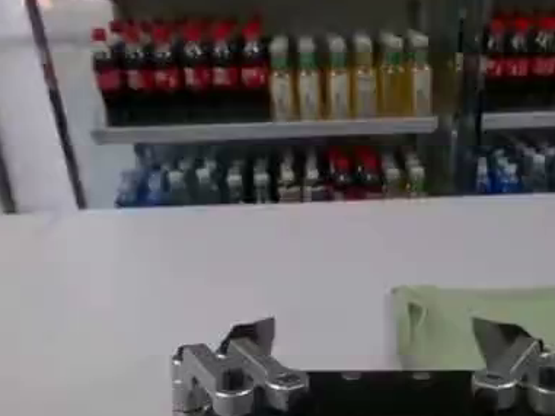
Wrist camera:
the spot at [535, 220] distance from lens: 49 centimetres
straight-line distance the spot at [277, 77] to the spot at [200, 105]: 21 centimetres
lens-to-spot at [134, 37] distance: 125 centimetres
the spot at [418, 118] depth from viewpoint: 122 centimetres
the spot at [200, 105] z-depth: 129 centimetres
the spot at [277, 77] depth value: 124 centimetres
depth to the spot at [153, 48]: 124 centimetres
